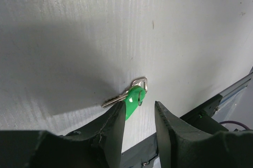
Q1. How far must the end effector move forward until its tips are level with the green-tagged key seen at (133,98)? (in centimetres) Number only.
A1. 1.1

